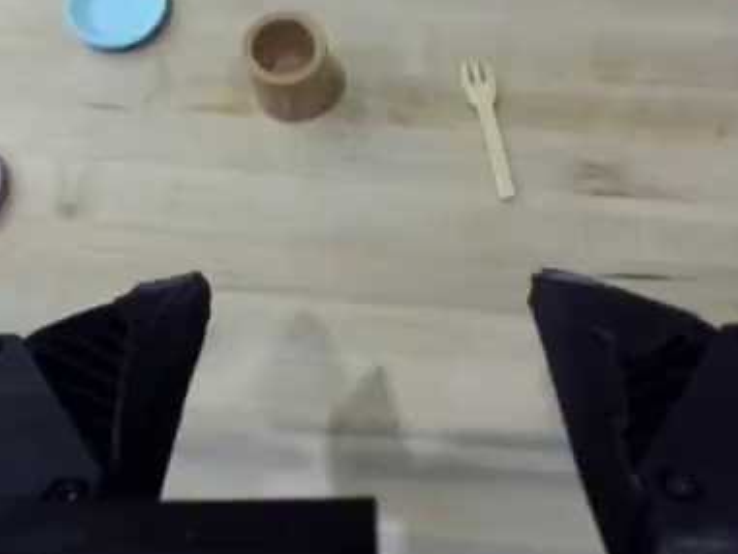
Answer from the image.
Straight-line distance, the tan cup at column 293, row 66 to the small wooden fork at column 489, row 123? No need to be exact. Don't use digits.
six inches
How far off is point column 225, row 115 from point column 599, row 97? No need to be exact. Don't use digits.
eleven inches
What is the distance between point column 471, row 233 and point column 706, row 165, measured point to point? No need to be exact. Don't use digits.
seven inches
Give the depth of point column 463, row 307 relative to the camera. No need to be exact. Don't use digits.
nineteen inches
